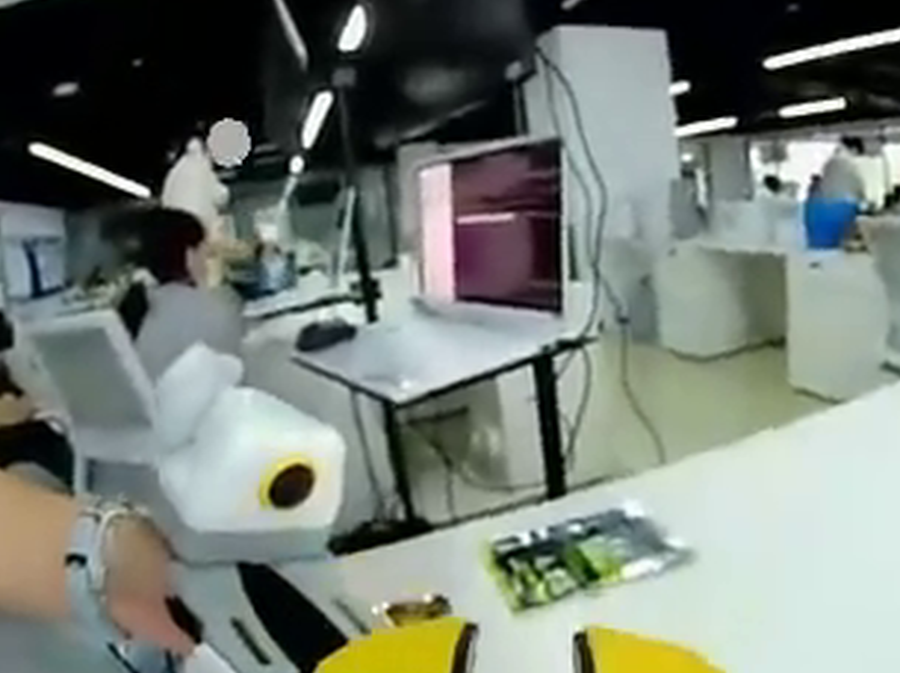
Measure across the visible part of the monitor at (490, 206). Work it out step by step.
Actual span ≈ 21.6 cm
Endpoints: (489, 150), (493, 306)
Span in pixels = √((493 - 489)² + (306 - 150)²) = 156 px
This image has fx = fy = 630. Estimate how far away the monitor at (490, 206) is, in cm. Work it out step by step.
Depth = focal length · actual span / span in pixels = 630 · 21.6 / 156 = 87.2 cm
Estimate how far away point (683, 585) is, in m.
0.448
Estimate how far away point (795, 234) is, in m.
2.945
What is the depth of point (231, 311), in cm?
151.0
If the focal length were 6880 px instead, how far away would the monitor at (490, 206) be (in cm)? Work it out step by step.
Depth = focal length · actual span / span in pixels = 6880 · 21.6 / 156 = 952.6 cm
